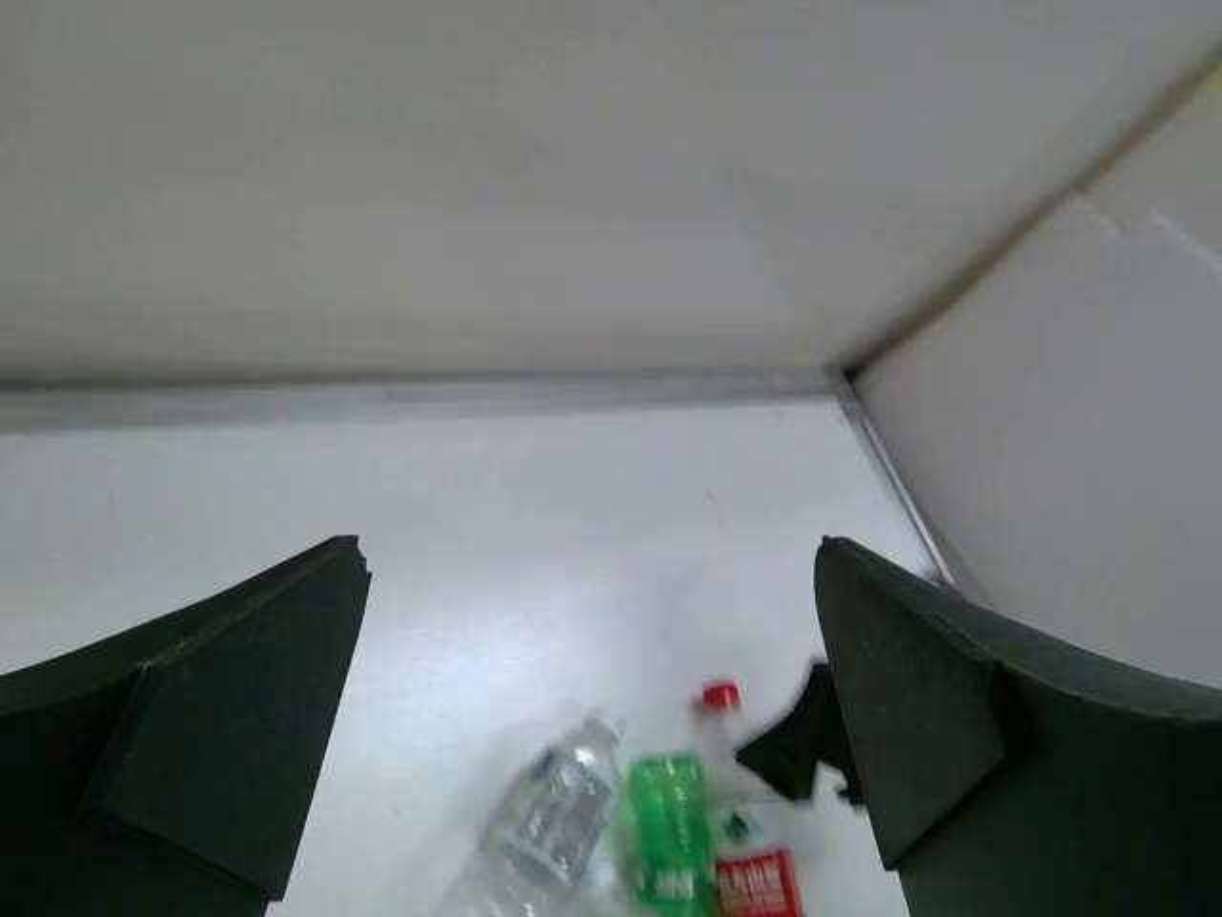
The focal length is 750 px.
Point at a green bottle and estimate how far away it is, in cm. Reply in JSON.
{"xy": [669, 793], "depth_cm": 56.7}
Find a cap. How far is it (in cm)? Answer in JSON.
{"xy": [718, 696], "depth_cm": 65.4}
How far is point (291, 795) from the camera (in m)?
0.12
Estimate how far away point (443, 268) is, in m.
0.62
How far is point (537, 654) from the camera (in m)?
0.63
